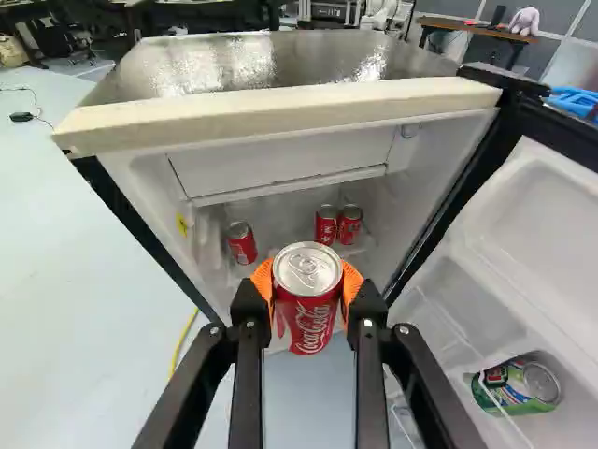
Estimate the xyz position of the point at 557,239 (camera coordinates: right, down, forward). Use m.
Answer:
(0.284, 0.008, 0.247)

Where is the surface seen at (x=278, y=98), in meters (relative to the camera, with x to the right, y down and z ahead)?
(-0.026, -0.123, 0.204)

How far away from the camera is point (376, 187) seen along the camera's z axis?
53.4 cm

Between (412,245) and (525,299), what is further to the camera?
(412,245)

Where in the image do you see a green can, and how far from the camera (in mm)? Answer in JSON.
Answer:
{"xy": [531, 389], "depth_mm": 283}

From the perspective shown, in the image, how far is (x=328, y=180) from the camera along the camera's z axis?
39.0 cm

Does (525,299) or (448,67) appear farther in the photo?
(448,67)

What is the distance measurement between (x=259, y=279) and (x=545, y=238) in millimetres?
331

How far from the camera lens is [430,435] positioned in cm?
8.9

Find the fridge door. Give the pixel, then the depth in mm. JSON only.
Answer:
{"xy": [542, 224], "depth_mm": 256}

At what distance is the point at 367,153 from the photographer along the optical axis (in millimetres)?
367

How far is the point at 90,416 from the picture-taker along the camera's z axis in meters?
0.627

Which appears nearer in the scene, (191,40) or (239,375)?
(239,375)

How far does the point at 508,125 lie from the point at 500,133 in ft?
0.038

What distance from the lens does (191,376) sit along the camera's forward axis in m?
0.098

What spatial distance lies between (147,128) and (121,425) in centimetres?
87.4

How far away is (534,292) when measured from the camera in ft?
0.859

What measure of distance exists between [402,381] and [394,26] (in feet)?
10.497

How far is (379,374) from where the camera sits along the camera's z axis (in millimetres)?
99
